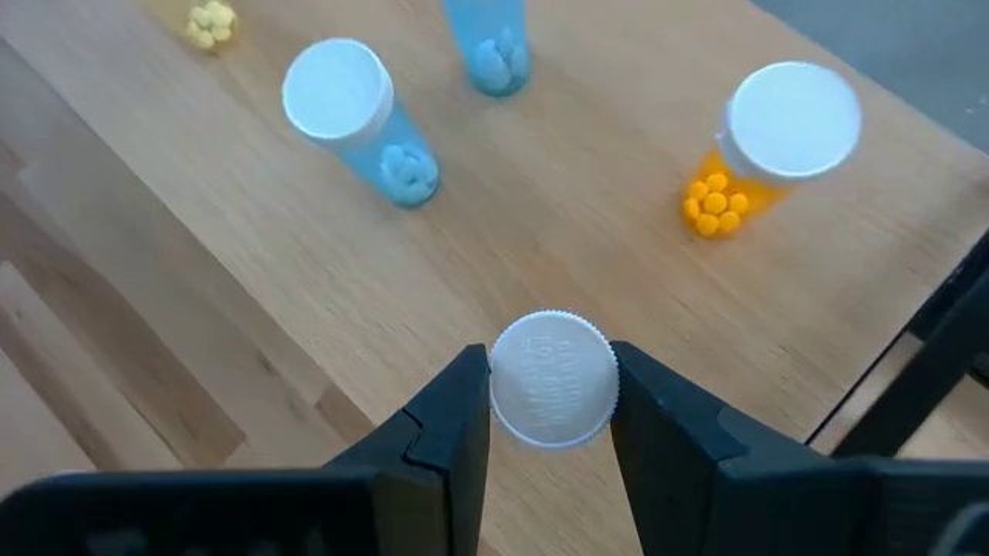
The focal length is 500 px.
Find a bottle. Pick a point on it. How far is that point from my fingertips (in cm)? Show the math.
Where the fingertips would meet: pixel (554, 364), depth ≈ 10.9 cm
Bottle: pixel (791, 122), depth ≈ 10.2 cm
Ahead = object depth - fingertip depth = 10.2 - 10.9 = -0.7 cm
Right of the fingertips ≈ 4.8 cm
Down from the fingertips ≈ -5.0 cm
Straight-line distance = √(ahead² + right² + down²) = √((-0.7)² + 4.8² + (-5.0)²) = 7.0 cm
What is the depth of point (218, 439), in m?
0.325
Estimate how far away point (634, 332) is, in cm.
16.4
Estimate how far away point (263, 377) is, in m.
0.328
